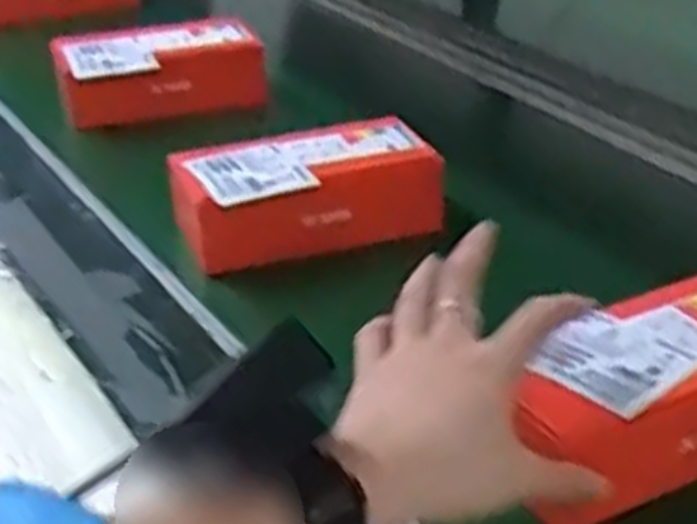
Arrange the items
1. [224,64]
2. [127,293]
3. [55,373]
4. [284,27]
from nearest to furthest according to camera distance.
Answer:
[55,373], [127,293], [224,64], [284,27]

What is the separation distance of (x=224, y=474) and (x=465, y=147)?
150.8 cm

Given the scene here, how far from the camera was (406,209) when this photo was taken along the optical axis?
2.779 feet

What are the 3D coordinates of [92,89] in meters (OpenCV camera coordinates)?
(-0.222, -0.149, 1.034)

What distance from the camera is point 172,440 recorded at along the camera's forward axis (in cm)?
41.1

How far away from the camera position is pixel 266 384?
42.0 cm

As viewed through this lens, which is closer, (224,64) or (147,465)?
(147,465)

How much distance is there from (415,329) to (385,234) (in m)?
0.313

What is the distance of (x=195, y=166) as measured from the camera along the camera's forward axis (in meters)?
0.816

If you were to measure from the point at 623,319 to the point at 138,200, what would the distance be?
0.651m

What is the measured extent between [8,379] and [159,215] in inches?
18.98

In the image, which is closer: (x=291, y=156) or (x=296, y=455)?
(x=296, y=455)

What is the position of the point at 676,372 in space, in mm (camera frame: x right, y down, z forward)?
(165, 55, 581)

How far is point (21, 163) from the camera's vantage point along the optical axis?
976 mm

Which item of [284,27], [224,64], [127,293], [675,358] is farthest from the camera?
[284,27]

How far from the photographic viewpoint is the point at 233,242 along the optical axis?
79.0 cm

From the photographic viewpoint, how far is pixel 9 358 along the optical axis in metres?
0.731

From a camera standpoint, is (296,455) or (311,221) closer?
(296,455)

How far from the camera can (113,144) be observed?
1090 millimetres

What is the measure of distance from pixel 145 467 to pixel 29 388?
324mm

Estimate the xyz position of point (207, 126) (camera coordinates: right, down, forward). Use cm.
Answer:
(-13.6, -13.0, 113.8)

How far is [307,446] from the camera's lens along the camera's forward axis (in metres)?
0.432

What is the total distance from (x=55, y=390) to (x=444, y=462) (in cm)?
32.5
